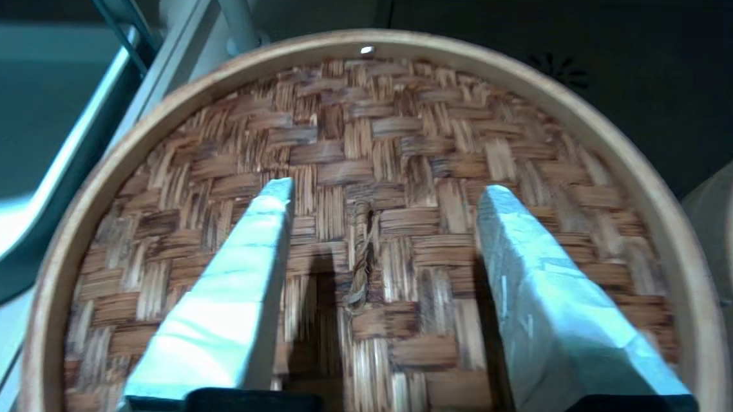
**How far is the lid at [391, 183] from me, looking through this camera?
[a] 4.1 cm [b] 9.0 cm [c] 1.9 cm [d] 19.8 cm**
d

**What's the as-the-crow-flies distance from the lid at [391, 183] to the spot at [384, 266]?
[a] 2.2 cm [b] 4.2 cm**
b

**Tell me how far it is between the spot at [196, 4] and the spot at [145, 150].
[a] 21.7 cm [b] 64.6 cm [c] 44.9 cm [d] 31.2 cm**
d

